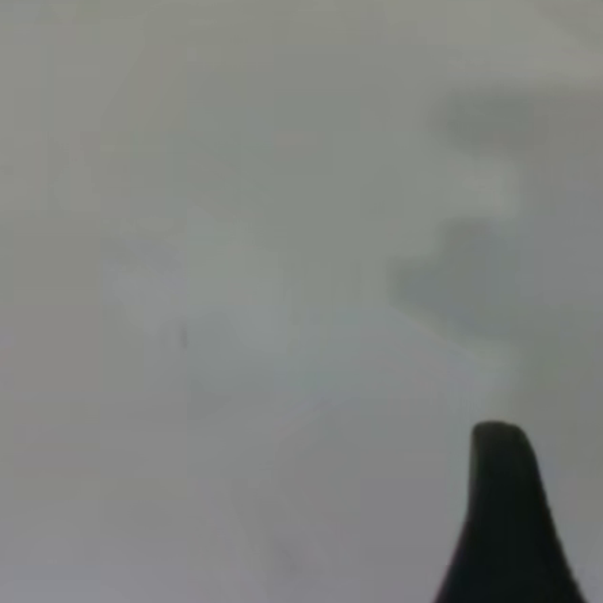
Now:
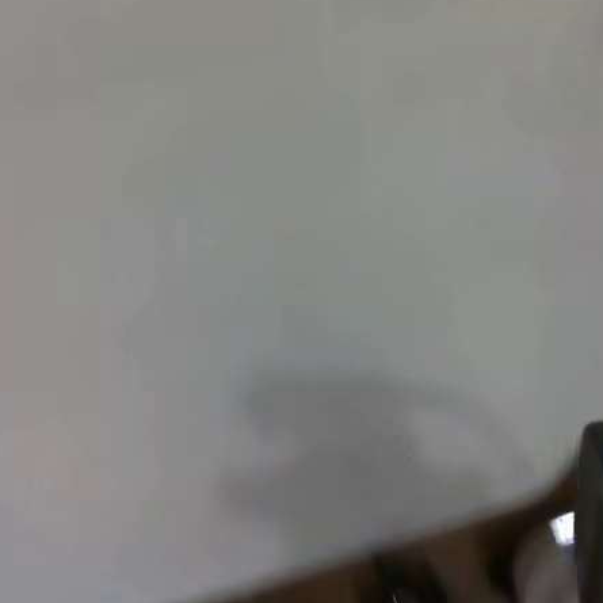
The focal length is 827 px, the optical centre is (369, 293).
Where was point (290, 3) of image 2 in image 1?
[364, 1]
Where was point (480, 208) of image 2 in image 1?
[595, 323]
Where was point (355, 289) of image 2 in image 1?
[414, 404]
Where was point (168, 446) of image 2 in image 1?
[184, 547]
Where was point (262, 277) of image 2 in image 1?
[300, 370]
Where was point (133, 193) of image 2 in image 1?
[155, 245]
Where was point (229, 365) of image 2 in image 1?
[255, 469]
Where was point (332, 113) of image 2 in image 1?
[406, 166]
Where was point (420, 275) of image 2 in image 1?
[500, 401]
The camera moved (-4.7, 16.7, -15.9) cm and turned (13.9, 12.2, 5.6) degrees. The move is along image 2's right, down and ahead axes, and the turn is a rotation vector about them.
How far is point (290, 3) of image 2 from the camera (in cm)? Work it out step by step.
Same point in image 1: (364, 1)
Lens distortion: small
With the camera's turn undone = (364, 1) rotated by (-13.9, -12.2, -5.6) degrees = (171, 219)
Parallax in y = 219 - 3 = 216 px
Pixels from centre = 219 - 293 = -74 px
Depth = (focal length × move down - pixels from centre × move ahead) / parallax = (827 × 16.7 - (-74) × (-15.9)) / 216 = (13810.9 - 1176.6) / 216 = 12634.3 / 216 = 58.5 cm
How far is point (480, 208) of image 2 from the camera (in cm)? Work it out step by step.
Same point in image 1: (595, 323)
Lens distortion: small
With the camera's turn undone = (595, 323) rotated by (-13.9, -12.2, -5.6) degrees = (429, 511)
Parallax in y = 511 - 208 = 303 px
Pixels from centre = 511 - 293 = 218 px
Depth = (focal length × move down - pixels from centre × move ahead) / parallax = (827 × 16.7 - 218 × (-15.9)) / 303 = (13810.9 - (-3466.2)) / 303 = 17277.1 / 303 = 57.0 cm
